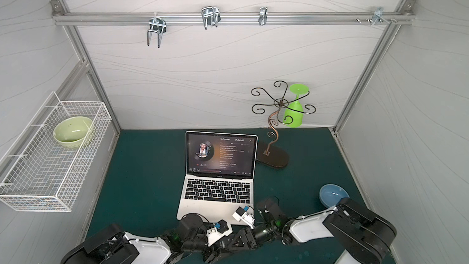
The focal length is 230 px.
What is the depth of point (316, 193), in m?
0.96
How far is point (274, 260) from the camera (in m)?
0.82
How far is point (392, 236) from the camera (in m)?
0.49
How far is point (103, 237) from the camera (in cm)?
48.0
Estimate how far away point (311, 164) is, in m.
1.10
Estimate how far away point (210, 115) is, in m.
1.21
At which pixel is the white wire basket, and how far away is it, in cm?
(64, 142), 67.1 cm
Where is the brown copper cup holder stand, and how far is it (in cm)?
(283, 104), 88.7 cm
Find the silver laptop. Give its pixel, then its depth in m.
(219, 182), 1.019 m
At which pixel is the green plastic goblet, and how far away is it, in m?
(293, 110), 0.861 m
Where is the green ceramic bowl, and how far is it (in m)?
(70, 132), 0.748 m
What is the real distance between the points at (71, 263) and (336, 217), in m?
0.55
